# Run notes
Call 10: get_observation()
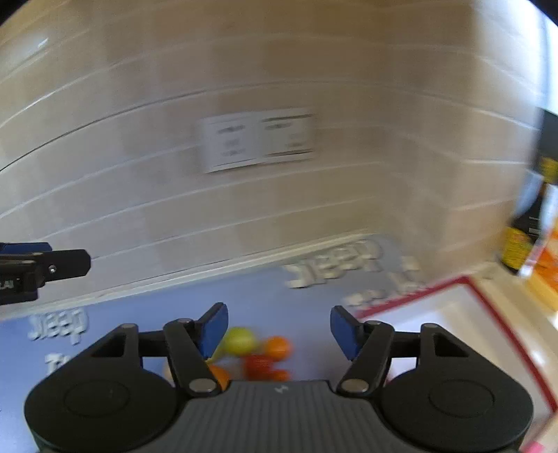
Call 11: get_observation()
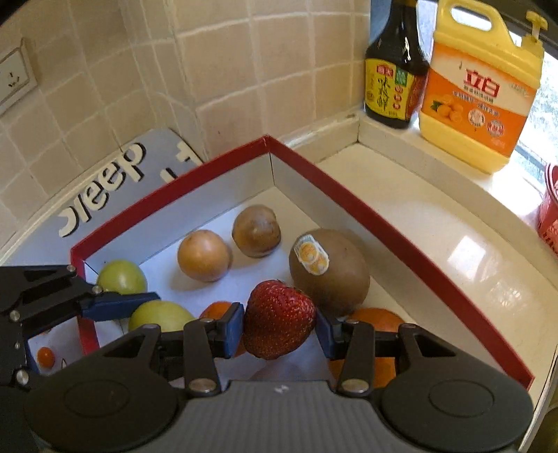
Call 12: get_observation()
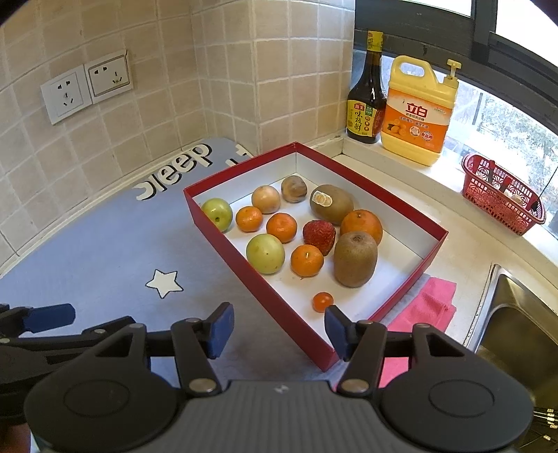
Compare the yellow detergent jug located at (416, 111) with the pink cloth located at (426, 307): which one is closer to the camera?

The pink cloth

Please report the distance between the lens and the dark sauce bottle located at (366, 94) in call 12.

47 cm

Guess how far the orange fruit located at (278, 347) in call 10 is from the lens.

35 cm

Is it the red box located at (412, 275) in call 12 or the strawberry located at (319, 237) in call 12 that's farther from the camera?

The strawberry

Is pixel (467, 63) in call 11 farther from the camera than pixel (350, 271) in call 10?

No

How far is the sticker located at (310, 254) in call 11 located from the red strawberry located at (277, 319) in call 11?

6 cm

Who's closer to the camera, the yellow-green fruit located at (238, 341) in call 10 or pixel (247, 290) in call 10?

The yellow-green fruit located at (238, 341) in call 10

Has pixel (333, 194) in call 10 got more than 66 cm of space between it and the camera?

No

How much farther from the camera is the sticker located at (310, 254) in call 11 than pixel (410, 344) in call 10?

9 cm

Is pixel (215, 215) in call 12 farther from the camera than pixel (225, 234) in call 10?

No

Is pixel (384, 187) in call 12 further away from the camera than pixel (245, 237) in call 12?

Yes

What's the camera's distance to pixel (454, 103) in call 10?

25 cm

